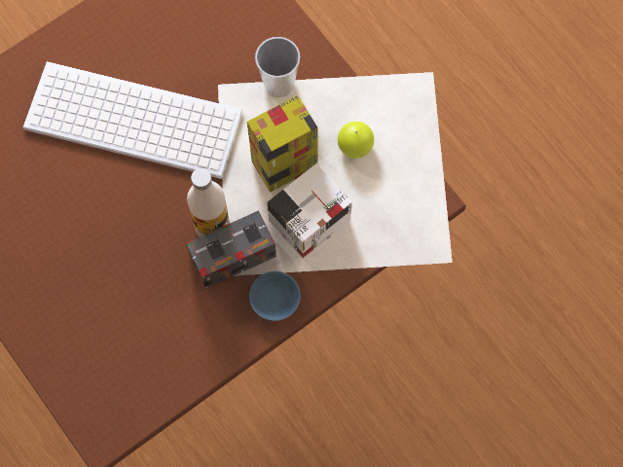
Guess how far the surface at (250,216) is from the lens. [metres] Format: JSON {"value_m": 2.14}
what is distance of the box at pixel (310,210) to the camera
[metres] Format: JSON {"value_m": 2.12}
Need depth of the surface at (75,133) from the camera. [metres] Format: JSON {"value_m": 2.24}
